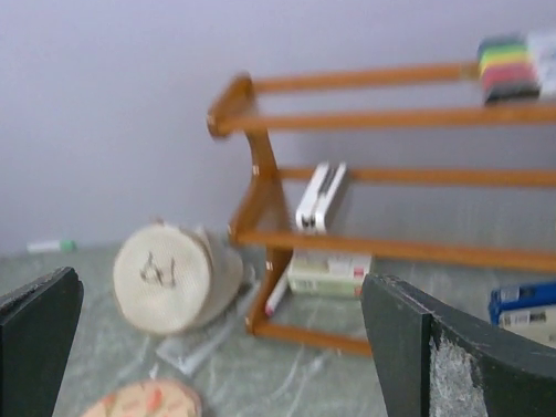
Between pixel (x=35, y=4) and pixel (x=465, y=56), how far is it? Give it in centimeters. Roughly is fine. Number only.
=> 58
Between pixel (x=254, y=360) and pixel (x=391, y=216), how far is it? Give it in centimeters. Roughly is fine. Number only.
=> 29
Between pixel (x=358, y=145) and pixel (x=337, y=387), how far is it? Give it in centimeters. Roughly is fine. Number only.
=> 34
